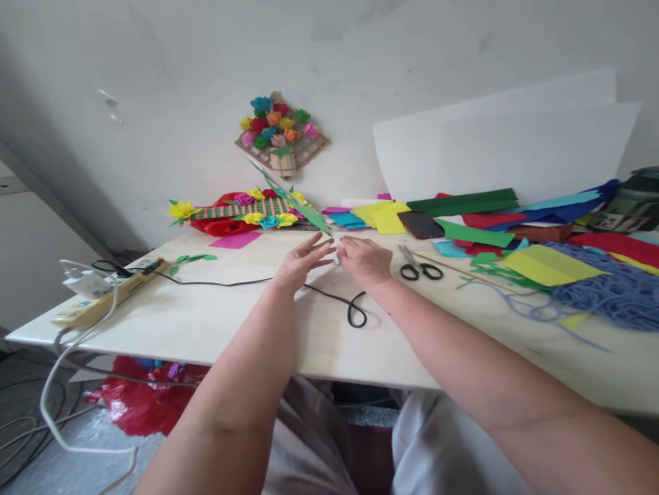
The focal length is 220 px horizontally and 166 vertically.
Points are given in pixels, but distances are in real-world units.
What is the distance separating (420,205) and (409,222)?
3.70 inches

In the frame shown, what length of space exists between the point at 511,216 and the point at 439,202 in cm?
17.2

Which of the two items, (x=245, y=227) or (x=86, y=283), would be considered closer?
(x=86, y=283)

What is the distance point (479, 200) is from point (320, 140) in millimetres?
521

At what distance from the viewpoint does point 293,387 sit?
398mm

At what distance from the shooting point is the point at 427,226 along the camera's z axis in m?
0.593

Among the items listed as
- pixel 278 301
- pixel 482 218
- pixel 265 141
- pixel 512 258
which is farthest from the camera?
pixel 265 141

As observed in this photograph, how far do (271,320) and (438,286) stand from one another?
0.285 m

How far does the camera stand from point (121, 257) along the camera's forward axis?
3.925 ft

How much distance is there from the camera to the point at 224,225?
635 mm

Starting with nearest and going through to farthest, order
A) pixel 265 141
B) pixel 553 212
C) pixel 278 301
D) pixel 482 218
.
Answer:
pixel 278 301
pixel 553 212
pixel 482 218
pixel 265 141

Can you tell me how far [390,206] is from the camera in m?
0.680

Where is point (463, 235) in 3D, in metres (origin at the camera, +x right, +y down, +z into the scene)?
(0.306, -0.036, 0.516)

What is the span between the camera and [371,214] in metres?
0.655

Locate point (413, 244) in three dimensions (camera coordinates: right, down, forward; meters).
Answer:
(0.199, -0.011, 0.528)

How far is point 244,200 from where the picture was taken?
67.3 centimetres

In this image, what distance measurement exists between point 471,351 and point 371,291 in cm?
13.2

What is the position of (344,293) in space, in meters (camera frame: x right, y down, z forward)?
(0.024, 0.104, 0.373)

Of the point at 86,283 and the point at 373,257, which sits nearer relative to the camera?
the point at 373,257

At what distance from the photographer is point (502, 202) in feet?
1.898

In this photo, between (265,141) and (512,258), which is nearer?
(512,258)

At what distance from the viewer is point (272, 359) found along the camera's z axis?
0.237 metres

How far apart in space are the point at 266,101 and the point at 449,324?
76.8cm
